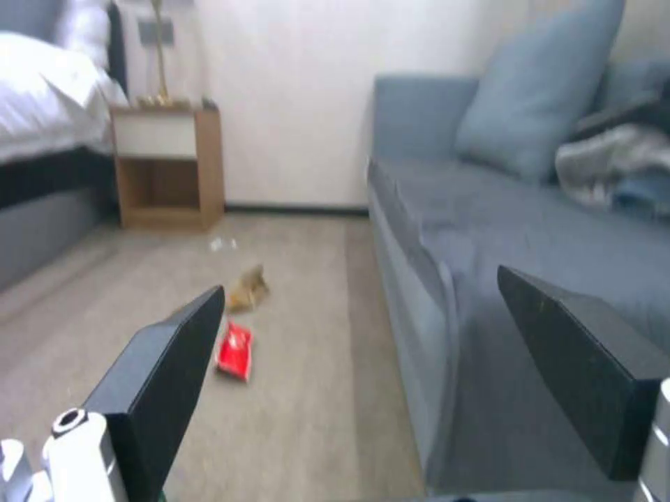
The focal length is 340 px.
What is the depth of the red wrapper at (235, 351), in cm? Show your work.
Physical size ≈ 7.2 cm
Opposite edges: (221, 347), (250, 355)
Size in the image = √((250 − 221)² + (355 − 347)²) = 30 px
Depth = focal length × physical size / size in the image = 340 × 7.2 / 30 = 81.6 cm
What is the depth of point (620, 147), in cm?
75.9
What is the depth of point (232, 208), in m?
1.976
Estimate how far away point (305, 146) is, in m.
1.897
